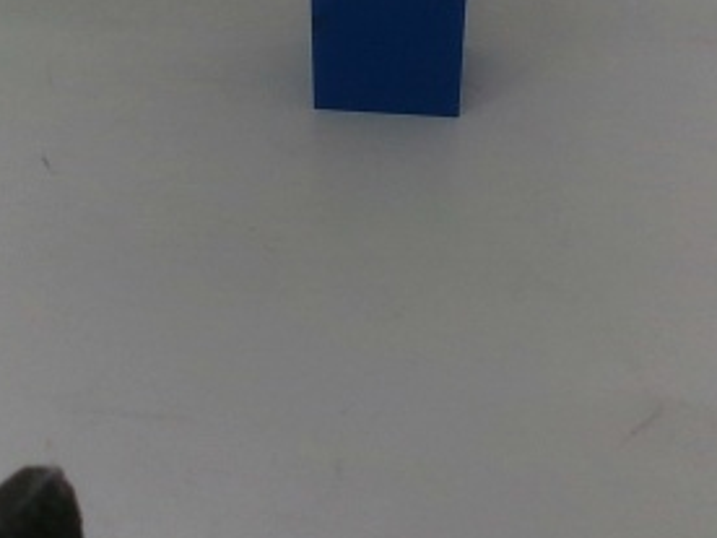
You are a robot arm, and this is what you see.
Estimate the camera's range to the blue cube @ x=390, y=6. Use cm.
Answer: 38.1 centimetres
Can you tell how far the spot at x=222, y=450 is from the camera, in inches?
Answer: 11.7 inches
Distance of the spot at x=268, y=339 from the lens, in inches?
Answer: 12.9 inches
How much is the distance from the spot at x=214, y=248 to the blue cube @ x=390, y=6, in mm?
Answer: 99 millimetres
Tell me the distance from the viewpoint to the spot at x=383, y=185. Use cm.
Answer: 38.5 centimetres
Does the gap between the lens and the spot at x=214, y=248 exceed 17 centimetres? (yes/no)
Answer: yes
